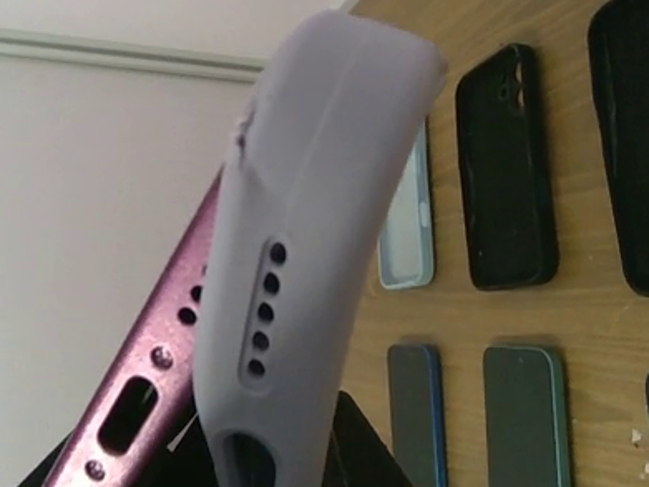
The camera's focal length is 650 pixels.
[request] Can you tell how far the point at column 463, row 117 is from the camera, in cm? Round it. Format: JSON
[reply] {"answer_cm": 46}
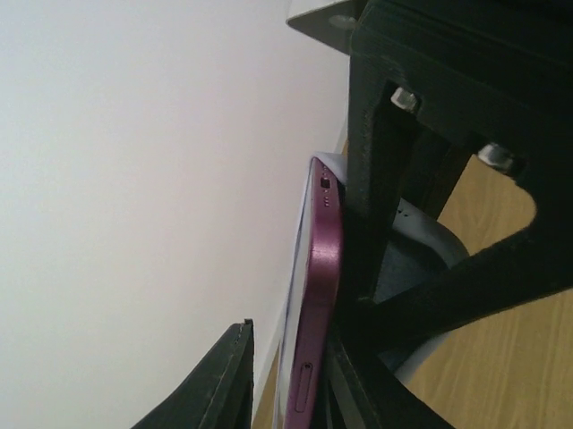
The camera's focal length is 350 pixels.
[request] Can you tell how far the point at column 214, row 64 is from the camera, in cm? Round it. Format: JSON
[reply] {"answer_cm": 47}
